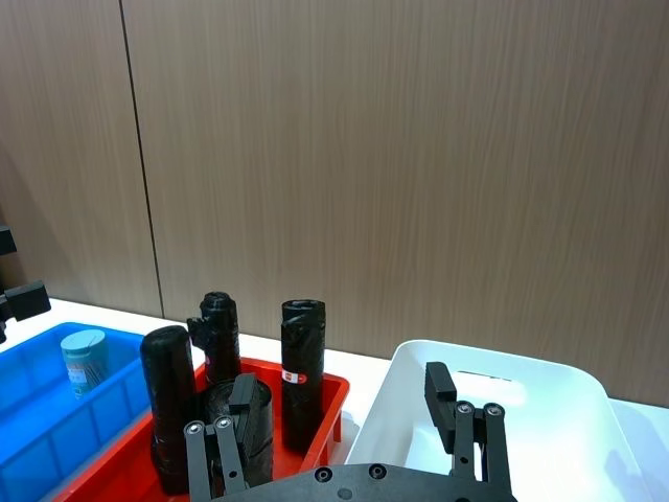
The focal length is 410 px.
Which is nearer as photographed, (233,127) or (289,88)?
(289,88)

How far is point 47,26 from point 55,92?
9.6cm

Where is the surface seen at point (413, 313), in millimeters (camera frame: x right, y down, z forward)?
(117, 89, 593)

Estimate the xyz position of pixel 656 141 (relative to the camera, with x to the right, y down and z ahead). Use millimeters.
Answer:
(352, -119, 443)

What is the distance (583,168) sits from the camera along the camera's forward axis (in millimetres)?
472

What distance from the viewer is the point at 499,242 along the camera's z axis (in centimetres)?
52.7

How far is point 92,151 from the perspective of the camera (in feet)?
2.243

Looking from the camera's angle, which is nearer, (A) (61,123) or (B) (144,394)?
(B) (144,394)

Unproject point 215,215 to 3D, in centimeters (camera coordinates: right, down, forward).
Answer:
(-18.4, -5.6, 64.9)

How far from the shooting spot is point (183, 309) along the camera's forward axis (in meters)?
0.724

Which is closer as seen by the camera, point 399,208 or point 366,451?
point 366,451

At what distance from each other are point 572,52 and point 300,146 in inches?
13.36

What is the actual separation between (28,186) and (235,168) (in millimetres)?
433

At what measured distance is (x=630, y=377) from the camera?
52.3 cm

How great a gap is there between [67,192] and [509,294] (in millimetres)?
746

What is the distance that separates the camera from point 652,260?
18.77 inches

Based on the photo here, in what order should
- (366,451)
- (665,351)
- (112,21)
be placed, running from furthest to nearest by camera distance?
(112,21) > (665,351) > (366,451)

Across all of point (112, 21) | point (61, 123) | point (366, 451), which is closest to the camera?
point (366, 451)

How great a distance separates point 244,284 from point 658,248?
560 mm

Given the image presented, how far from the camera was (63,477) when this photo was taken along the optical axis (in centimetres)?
40.7

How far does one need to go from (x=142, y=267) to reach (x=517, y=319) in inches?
24.08

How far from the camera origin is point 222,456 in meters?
0.125

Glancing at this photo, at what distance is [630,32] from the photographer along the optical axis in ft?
1.387
